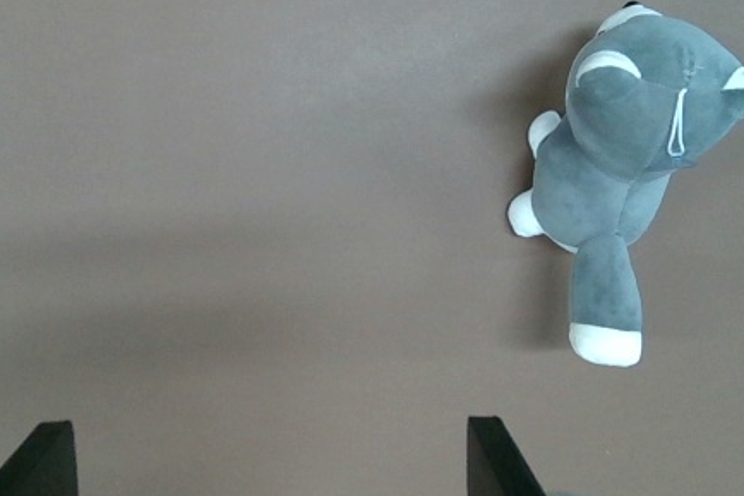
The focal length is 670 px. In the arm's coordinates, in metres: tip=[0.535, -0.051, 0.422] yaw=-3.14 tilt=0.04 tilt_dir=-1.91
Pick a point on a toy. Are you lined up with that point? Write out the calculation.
Toy: at (657, 90)
Going straight down, the gripper lands at: (292, 217)
Offset right in the image ~ 0.247 m
Offset up in the image ~ 0.100 m
Image right, in the arm's axes = (cos(yaw), sin(yaw)) = (cos(-3.14), sin(-3.14)) = (-1.000, -0.002)
Image up, in the arm's axes = (-sin(yaw), cos(yaw)) = (0.002, -1.000)
Move = offset right * image right + offset up * image up = 0.247 * (-1.000, -0.002) + 0.100 * (0.002, -1.000) = (-0.247, -0.100) m
Goal = tip + move = (0.535, -0.051) + (-0.247, -0.100) = (0.288, -0.151) m
Distance to move = sqrt((-0.247)**2 + (-0.100)**2) = 0.266 m
Lined up (within 0.02 m)? 0.266 >= 0.02, so no
